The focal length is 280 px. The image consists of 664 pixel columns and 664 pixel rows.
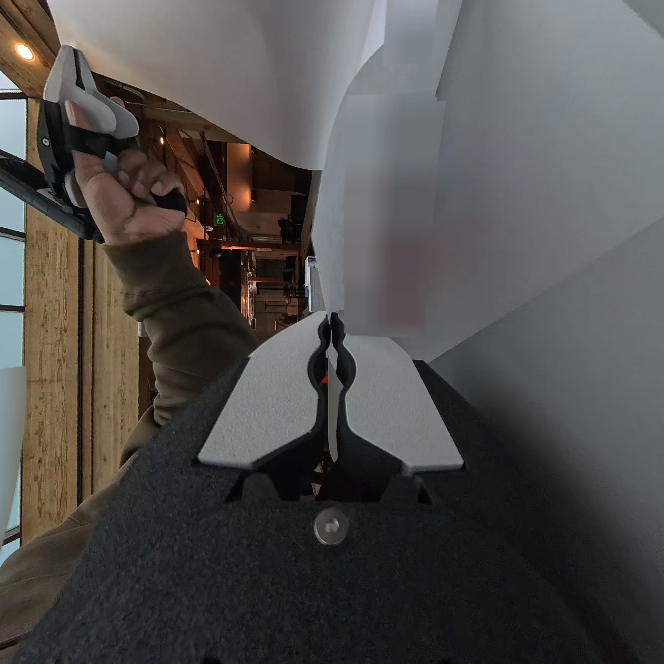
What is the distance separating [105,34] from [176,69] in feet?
0.199

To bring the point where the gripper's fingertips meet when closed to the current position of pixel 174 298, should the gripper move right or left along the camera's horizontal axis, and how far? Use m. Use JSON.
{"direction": "left", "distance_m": 0.205}

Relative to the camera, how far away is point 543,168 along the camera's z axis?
8.2 centimetres

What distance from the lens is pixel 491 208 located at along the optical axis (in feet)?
0.334

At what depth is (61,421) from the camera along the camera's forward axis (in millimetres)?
3144

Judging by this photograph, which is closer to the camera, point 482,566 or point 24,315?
point 482,566

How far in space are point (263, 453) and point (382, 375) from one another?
4.3cm

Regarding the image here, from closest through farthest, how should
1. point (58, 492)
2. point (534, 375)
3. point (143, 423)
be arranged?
point (534, 375) < point (143, 423) < point (58, 492)

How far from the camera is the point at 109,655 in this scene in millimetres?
36

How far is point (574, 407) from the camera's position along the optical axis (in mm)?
73

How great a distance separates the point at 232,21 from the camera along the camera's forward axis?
8.28 inches

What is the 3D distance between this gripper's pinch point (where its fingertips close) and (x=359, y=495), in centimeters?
14.7

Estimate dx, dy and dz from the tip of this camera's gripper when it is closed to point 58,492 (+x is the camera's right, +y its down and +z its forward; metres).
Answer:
(-3.056, 1.810, 2.974)

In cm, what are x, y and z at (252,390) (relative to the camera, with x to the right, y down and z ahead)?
(-2.3, 1.7, 8.2)

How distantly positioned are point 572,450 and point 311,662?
0.077 metres

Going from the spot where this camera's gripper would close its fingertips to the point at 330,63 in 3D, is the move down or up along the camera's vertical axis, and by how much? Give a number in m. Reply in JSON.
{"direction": "up", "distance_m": 0.204}

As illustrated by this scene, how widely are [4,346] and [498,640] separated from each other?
15.422 feet

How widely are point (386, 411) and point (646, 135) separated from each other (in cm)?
8.3

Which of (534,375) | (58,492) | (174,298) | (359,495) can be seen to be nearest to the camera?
(534,375)

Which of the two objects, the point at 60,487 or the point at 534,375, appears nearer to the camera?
the point at 534,375

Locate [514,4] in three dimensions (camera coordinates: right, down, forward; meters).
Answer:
(0.060, -0.107, 0.091)

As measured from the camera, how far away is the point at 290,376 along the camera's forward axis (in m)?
0.088

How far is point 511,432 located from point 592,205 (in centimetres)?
6.9

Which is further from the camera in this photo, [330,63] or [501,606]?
[330,63]

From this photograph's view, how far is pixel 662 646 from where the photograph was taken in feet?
0.185

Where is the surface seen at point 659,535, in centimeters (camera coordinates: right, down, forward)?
(6.7, 4.1, 5.7)

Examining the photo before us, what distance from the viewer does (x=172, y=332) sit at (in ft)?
1.209
